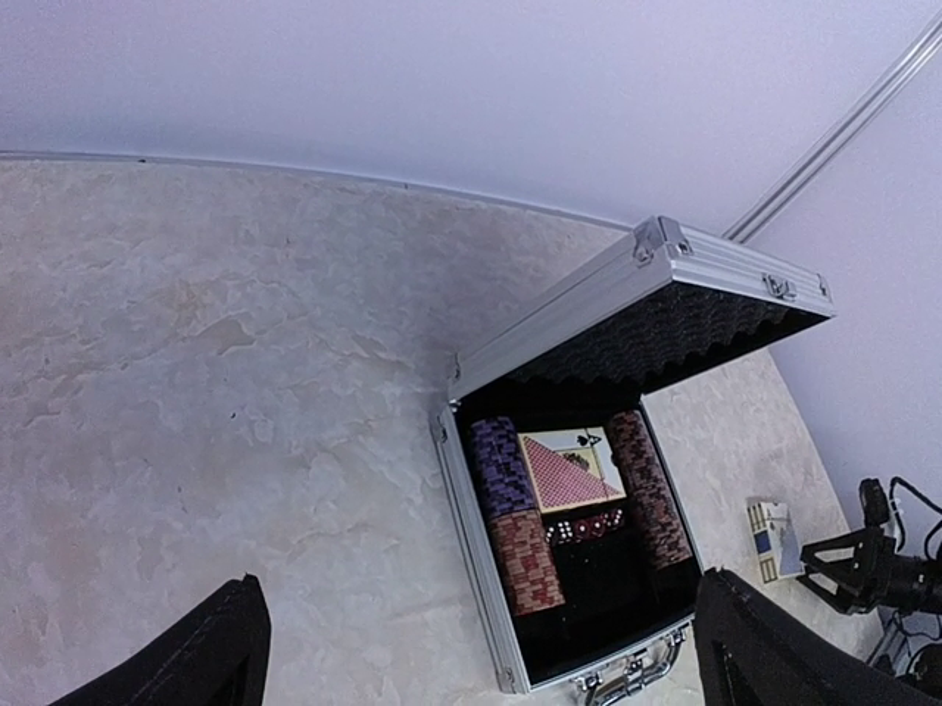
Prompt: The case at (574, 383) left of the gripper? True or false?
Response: False

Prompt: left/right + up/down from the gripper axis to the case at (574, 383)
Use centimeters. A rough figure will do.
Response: Right 8 cm, then down 12 cm

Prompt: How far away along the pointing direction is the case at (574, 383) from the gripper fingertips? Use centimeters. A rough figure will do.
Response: 31 cm

